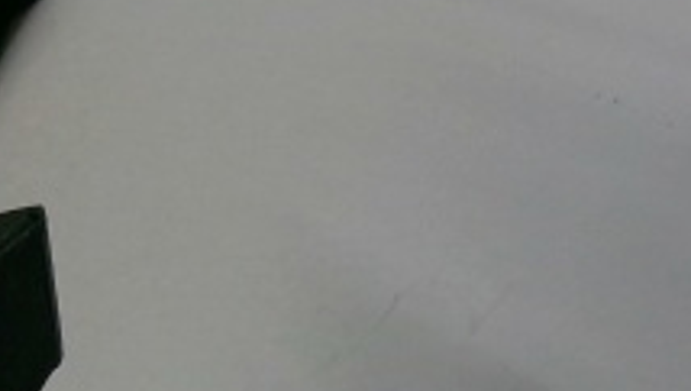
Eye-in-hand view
Q: Say how far the surface at (17,266) is from the surface at (566,276). A rough figure will do.
A: 12 cm
Q: Does the surface at (431,43) fall at a range of less than 50 cm from the camera?
A: yes
Q: Guess how far the surface at (547,176) is from the lens. A rough figure will do.
A: 17 cm
Q: When you look at this picture and think about how far things are from the camera, which would you say is nearer, the surface at (17,266) or the surface at (137,101)?
A: the surface at (17,266)
Q: Please estimate how far the surface at (431,43) lies from the surface at (166,166). A rough figure will do.
A: 9 cm
